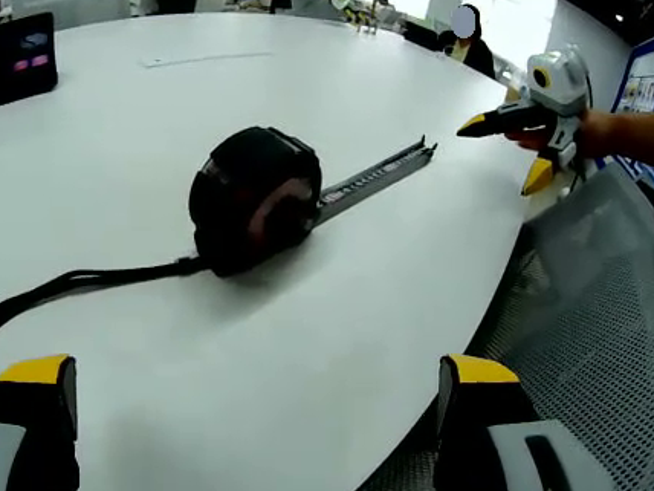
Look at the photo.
**Question:** How far is the spot at pixel (x=173, y=439) from where the picture was taken (millimetres)? Leave out the unit.
**Answer:** 129

**Question:** The spot at pixel (x=103, y=459) vs the spot at pixel (x=5, y=219), which is nearer the lens?
**Answer:** spot at pixel (x=103, y=459)

**Question:** The spot at pixel (x=83, y=433) — depth (millimetres)? Leave out the unit.
**Answer:** 109

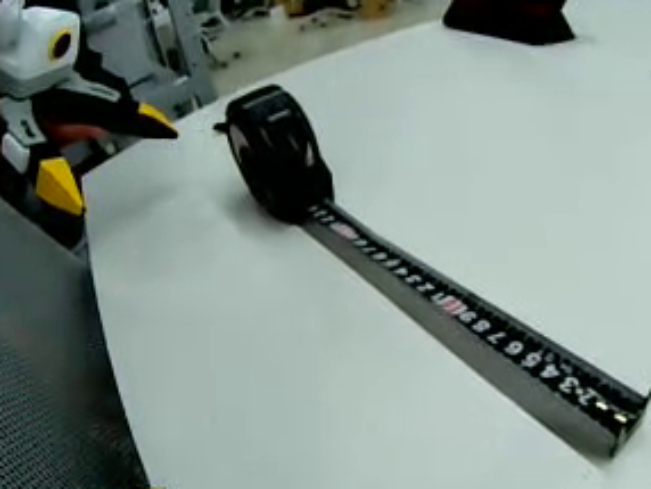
**Question:** How far is the spot at pixel (x=599, y=203) from where the picture was taken (millimetres)? Leave out the unit.
**Answer:** 255

**Question:** The spot at pixel (x=297, y=351) vs the spot at pixel (x=636, y=96), which is nearer the lens?
**Answer:** spot at pixel (x=297, y=351)

**Question:** The spot at pixel (x=319, y=103) — depth (millimetres)? Leave out the unit.
**Answer:** 511

